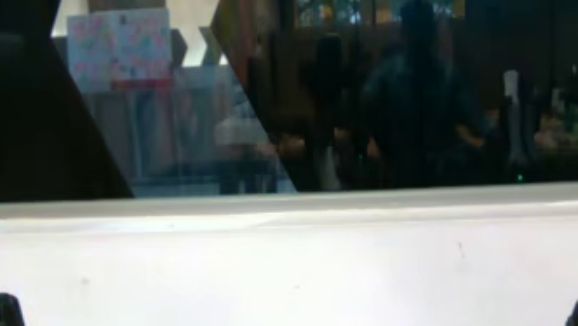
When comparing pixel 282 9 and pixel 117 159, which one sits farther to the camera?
pixel 117 159

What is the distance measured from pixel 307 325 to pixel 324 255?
9.2 centimetres

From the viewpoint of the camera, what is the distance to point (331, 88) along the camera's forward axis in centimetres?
69.2

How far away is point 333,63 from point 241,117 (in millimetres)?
133

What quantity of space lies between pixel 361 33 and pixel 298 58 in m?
0.081

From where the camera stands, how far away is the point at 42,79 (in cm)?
71.4

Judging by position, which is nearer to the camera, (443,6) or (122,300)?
(443,6)

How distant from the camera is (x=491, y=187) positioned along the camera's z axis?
69.6 centimetres

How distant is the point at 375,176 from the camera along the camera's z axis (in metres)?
0.711

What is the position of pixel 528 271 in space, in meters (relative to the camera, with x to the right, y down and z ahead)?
(0.282, 0.127, 0.674)

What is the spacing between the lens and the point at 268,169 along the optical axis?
72.0 cm

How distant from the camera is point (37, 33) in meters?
0.703

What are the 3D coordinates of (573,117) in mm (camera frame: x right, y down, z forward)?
(343, -55, 675)

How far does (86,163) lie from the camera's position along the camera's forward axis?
734 mm

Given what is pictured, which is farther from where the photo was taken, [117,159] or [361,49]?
[117,159]

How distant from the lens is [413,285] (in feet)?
2.255

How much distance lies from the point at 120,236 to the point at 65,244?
0.238ft

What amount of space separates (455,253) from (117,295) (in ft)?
1.364

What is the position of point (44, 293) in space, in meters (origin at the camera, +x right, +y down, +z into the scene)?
(-0.308, 0.164, 0.721)

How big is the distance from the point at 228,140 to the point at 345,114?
0.150m

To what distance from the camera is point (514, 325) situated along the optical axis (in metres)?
0.689
